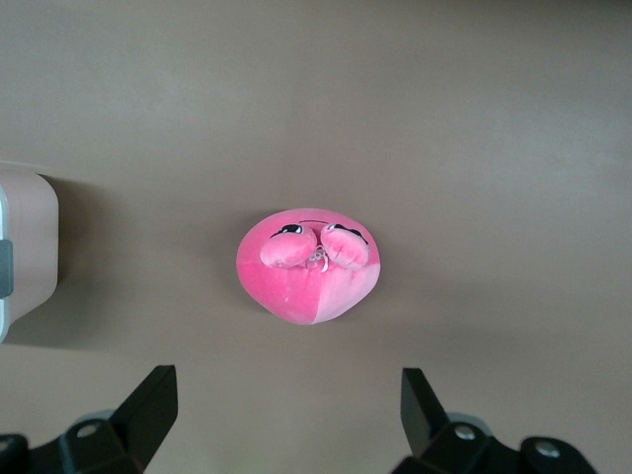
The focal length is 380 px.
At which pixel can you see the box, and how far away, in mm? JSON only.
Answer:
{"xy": [25, 248], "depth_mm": 451}

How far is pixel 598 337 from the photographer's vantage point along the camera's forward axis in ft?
1.961

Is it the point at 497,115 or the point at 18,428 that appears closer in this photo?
the point at 497,115

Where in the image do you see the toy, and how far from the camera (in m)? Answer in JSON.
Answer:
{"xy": [308, 268], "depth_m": 0.409}

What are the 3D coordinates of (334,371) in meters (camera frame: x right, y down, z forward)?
(0.025, 0.207, 0.594)

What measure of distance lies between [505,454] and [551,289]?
0.571 meters

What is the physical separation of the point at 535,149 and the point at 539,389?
14.92 inches

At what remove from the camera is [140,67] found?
20.23 inches

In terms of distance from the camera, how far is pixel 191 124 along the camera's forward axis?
528mm

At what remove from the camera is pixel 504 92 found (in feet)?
1.750

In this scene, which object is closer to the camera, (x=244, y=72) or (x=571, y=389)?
(x=244, y=72)

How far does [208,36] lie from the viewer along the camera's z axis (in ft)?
1.673

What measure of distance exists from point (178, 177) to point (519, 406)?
25.17 inches

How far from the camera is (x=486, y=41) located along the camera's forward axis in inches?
20.52

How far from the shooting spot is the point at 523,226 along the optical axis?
1.855ft

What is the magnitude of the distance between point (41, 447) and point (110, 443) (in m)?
0.018

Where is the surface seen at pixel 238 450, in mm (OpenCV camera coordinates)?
(-129, 343, 612)

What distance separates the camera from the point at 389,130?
537 millimetres

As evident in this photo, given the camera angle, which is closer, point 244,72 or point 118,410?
point 118,410
